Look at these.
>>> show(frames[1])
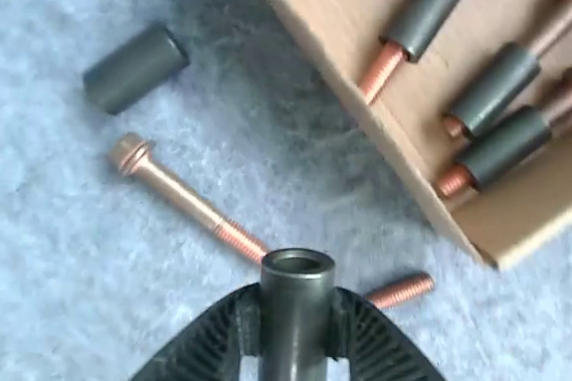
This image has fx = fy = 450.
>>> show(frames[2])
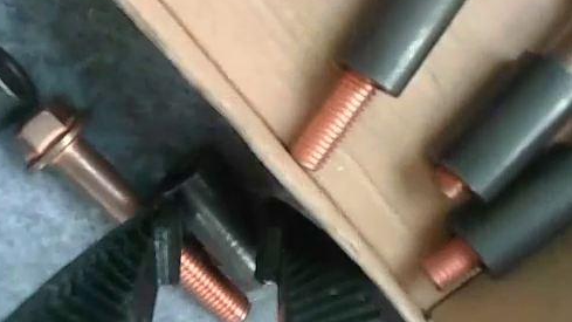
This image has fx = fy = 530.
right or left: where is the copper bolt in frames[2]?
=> right
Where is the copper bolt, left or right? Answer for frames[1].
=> left
